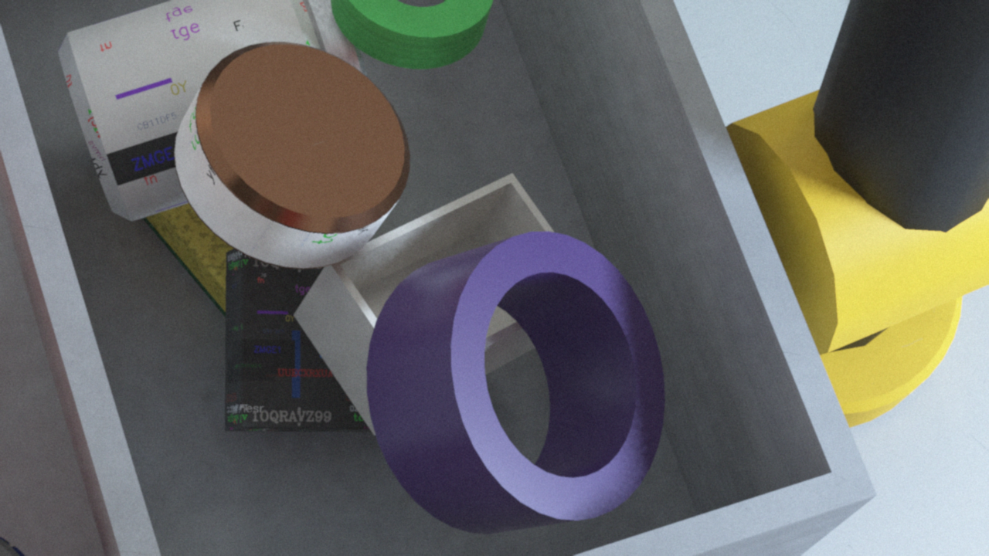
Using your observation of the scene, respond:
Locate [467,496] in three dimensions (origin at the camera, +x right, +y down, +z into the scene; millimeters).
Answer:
(-10, 78, 739)

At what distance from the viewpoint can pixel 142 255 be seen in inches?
35.71

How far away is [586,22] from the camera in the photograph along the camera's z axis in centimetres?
86.3

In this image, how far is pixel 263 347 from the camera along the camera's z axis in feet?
2.76

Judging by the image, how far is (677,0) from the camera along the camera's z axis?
39.11 inches

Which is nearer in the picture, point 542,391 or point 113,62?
point 113,62

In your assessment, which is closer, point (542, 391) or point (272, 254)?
point (272, 254)

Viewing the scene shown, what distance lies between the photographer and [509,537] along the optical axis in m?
0.89

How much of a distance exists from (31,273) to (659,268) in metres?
0.26

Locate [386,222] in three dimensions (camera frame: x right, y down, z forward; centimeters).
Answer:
(-4.8, -2.5, 92.9)

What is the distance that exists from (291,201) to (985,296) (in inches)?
14.61

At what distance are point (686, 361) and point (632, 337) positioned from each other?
83 millimetres

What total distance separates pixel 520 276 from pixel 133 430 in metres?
0.22

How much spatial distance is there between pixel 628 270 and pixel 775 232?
0.337 ft

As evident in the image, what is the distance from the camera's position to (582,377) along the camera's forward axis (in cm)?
80.0

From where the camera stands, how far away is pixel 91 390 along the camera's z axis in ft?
2.33

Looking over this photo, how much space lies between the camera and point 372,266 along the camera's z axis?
2.713 feet

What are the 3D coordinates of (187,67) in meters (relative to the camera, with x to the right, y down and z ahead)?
(-0.121, -0.083, 0.811)

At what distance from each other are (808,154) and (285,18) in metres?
0.21

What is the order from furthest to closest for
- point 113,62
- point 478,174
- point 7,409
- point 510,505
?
point 478,174 > point 7,409 > point 113,62 > point 510,505

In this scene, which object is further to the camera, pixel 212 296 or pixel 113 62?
pixel 212 296

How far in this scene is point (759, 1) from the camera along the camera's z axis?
99.9cm

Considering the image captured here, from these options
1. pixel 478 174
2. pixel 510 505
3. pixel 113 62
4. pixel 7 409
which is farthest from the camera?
pixel 478 174
